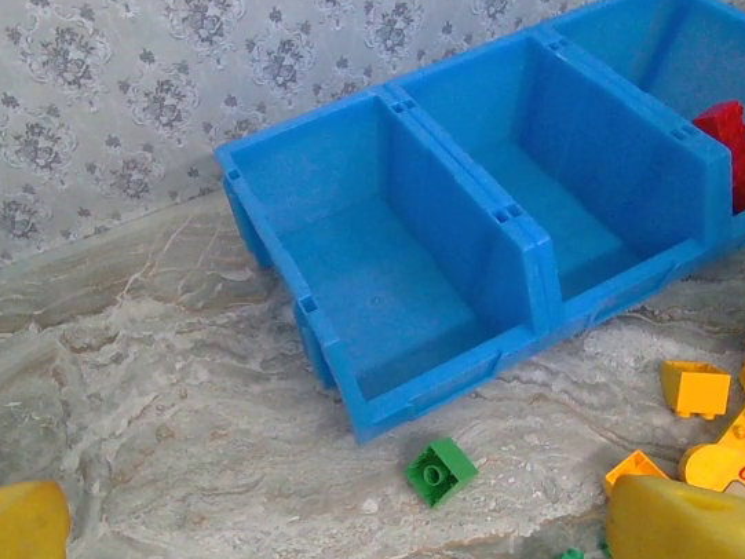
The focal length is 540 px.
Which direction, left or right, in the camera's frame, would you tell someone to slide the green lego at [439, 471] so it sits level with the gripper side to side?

left

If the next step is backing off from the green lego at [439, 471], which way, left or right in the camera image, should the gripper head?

left

